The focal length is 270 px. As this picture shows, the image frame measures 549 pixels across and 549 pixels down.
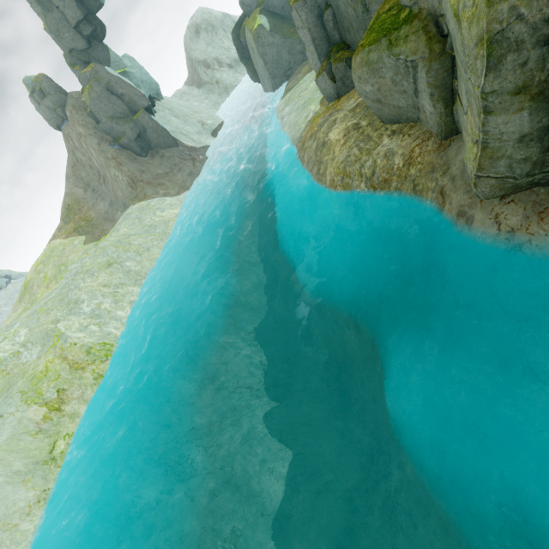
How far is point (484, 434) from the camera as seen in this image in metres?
6.21

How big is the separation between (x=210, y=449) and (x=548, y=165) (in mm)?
17057

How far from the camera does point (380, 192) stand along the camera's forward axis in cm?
978

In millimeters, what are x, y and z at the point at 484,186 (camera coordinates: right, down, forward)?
(4244, -1779, 5555)

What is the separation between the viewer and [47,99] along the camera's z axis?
33.4 m

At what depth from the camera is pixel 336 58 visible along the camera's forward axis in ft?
43.7

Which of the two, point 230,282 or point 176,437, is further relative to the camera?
point 230,282

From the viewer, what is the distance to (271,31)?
1006 inches

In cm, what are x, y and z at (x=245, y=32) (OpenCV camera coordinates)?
(-295, -2490, 2820)

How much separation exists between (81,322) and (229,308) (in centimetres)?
1085

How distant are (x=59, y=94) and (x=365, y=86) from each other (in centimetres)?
4166

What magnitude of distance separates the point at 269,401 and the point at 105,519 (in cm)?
920

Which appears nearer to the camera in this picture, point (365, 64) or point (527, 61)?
point (527, 61)

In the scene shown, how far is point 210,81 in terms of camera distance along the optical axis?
55281 mm

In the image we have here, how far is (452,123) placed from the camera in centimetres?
720

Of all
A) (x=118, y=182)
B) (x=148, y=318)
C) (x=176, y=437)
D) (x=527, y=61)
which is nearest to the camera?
(x=527, y=61)

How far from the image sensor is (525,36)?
3.80 meters

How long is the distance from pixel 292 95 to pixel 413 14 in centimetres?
1844

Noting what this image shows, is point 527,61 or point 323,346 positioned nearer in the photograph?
point 527,61

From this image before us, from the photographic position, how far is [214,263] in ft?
76.2

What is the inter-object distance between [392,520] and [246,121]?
180 feet

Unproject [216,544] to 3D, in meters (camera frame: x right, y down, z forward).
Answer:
(-2.54, 11.82, 12.03)

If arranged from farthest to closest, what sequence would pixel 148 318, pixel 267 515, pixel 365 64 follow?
1. pixel 148 318
2. pixel 267 515
3. pixel 365 64
